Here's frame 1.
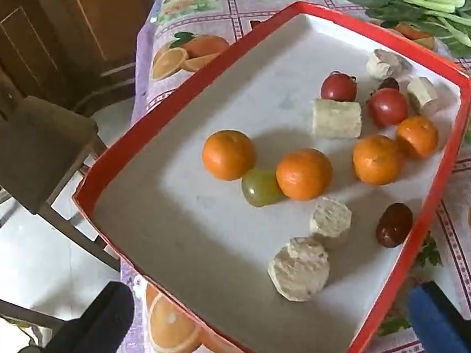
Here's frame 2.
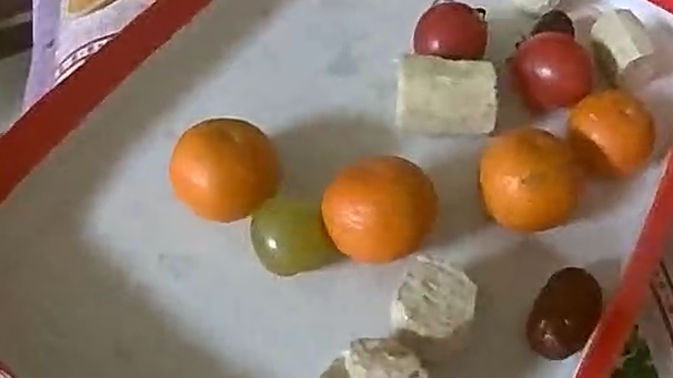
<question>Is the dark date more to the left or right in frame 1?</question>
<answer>Right</answer>
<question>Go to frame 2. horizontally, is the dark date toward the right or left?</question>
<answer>Right</answer>
